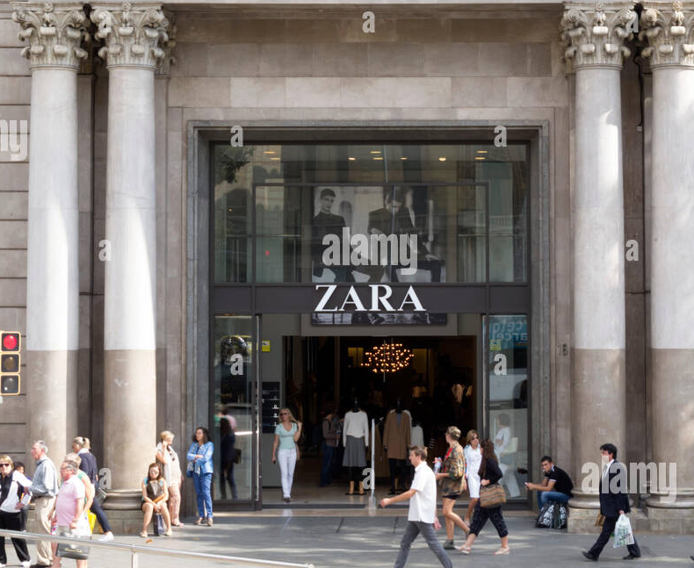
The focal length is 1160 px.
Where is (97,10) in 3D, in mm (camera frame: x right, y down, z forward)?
(-4357, -4797, 20515)

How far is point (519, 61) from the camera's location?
22.2m

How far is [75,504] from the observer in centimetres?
1607

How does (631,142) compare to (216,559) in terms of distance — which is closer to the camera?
(216,559)

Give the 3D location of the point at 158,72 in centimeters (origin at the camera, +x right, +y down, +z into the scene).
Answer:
(-352, -396, 2188)

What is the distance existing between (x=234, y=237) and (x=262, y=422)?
372cm

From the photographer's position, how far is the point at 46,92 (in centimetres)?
2071

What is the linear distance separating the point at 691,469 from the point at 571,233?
15.9ft

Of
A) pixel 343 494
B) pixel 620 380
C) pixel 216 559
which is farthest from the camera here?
pixel 343 494

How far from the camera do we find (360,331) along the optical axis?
2307 centimetres

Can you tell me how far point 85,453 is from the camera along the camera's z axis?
18.4 m

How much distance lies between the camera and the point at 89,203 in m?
22.0

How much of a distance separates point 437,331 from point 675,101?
6.35 metres

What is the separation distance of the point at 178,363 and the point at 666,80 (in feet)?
33.7

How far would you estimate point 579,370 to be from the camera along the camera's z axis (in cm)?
2038

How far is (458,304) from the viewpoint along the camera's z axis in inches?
900

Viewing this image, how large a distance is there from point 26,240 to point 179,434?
15.0 ft

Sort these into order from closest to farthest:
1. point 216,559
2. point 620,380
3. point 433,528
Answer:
point 216,559 → point 433,528 → point 620,380

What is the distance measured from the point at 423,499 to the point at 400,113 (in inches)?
364

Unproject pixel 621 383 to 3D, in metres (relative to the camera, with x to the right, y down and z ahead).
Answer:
(4.81, 1.74, 20.29)

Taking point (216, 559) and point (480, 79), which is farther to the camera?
point (480, 79)

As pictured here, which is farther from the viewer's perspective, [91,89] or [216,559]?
[91,89]

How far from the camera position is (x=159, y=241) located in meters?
21.9
